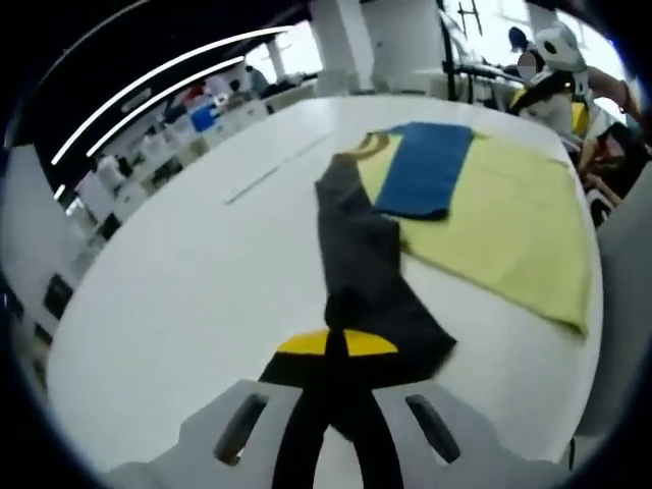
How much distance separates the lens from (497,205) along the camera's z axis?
206 millimetres

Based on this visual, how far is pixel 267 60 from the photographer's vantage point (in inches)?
158.29

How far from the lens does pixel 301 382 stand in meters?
0.064

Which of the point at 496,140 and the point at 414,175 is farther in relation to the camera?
the point at 496,140

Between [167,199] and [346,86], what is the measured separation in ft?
8.090

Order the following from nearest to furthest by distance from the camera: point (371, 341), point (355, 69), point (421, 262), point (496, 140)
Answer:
point (371, 341) → point (421, 262) → point (496, 140) → point (355, 69)

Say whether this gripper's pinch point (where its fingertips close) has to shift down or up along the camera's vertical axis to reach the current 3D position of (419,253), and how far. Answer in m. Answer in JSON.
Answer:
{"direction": "up", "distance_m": 0.039}

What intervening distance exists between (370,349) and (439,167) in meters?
0.284

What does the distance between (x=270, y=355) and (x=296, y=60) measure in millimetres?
5774

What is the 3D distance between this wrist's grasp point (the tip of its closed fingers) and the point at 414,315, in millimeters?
63

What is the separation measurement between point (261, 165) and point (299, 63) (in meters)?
5.324

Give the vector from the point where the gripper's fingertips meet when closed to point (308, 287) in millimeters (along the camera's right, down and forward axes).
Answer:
(-22, -6, 77)

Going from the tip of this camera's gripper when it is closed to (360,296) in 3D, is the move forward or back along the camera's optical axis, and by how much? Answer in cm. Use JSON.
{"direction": "forward", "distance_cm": 5.0}

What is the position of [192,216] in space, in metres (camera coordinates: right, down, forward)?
(-0.301, -0.051, 0.385)

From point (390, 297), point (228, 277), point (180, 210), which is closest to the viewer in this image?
point (390, 297)

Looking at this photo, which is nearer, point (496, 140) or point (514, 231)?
point (514, 231)

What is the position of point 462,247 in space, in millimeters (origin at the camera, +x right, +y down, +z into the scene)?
(124, 6, 184)

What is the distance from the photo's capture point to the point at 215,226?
325 millimetres

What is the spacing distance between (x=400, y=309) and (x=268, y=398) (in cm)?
11.9

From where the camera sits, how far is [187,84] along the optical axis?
344.5 centimetres

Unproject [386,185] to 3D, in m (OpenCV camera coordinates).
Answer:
(0.068, -0.071, 0.272)

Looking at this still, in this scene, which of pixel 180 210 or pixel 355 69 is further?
pixel 355 69

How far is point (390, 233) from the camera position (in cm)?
20.4

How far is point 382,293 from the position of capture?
6.66 inches

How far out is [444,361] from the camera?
12.4cm

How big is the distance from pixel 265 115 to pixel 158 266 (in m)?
2.363

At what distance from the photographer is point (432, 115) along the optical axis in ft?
1.529
